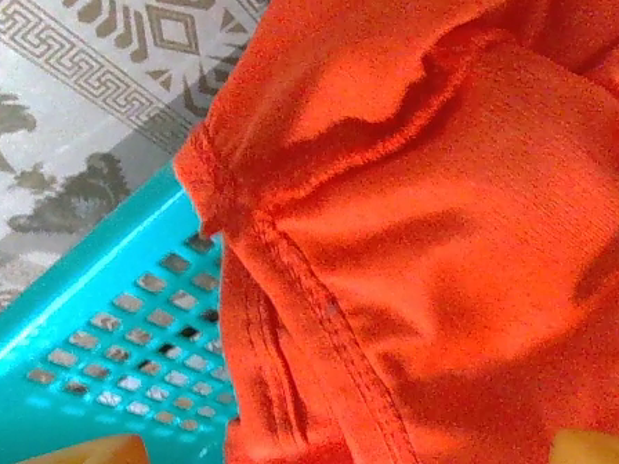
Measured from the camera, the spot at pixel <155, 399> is 209 millimetres away.
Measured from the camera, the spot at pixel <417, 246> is 93 millimetres away.
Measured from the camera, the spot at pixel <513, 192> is 84 millimetres away.
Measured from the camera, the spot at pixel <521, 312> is 100 millimetres away.
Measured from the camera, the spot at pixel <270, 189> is 102 millimetres away.
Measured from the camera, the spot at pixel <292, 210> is 101 millimetres away.
